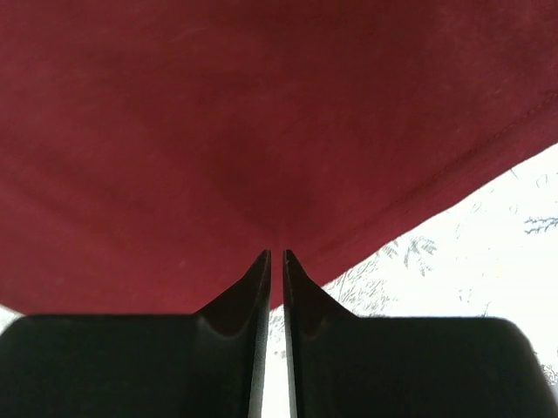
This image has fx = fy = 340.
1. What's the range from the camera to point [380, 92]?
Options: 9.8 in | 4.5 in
4.5 in
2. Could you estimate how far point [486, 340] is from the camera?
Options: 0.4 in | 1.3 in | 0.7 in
1.3 in
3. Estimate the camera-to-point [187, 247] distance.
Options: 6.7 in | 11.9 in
6.7 in
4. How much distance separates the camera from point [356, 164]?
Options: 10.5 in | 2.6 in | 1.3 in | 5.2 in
5.2 in
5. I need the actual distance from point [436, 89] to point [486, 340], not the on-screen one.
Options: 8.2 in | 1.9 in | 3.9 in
3.9 in
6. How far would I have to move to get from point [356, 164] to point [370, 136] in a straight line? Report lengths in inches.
0.5 in
